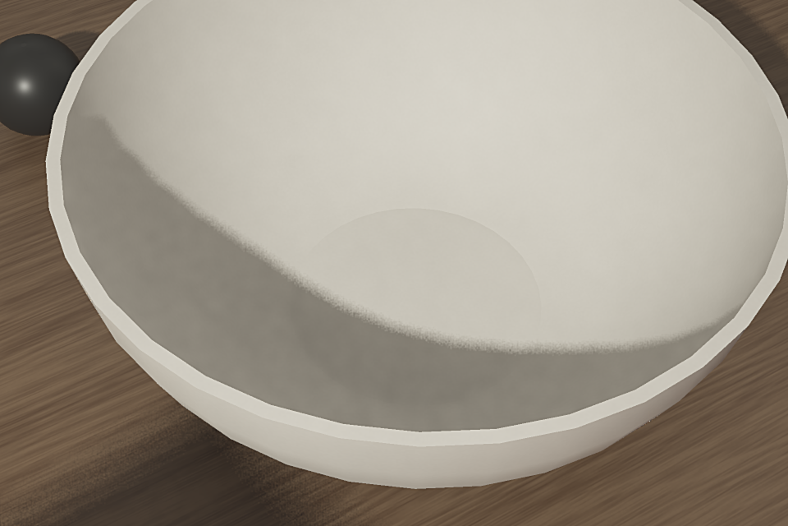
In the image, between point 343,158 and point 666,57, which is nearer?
point 666,57

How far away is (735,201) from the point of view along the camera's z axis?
0.279m

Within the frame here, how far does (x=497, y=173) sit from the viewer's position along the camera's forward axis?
0.332 m

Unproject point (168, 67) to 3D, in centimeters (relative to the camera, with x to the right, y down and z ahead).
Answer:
(-5.7, -4.9, 30.1)

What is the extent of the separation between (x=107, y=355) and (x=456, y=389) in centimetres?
8.9

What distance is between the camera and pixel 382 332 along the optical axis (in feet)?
0.992

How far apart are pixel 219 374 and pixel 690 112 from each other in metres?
0.133

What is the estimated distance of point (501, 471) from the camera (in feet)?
0.733

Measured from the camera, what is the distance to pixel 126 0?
1.294ft

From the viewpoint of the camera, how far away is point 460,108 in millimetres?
335

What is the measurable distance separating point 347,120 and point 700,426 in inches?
4.97

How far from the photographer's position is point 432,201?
13.04 inches

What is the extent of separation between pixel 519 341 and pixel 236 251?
0.253ft

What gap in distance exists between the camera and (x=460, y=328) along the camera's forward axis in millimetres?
304

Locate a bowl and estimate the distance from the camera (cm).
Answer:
[422, 220], 32.7 cm

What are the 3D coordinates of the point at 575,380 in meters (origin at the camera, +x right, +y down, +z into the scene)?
(0.044, 0.028, 0.287)

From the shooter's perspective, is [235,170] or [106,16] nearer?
[235,170]
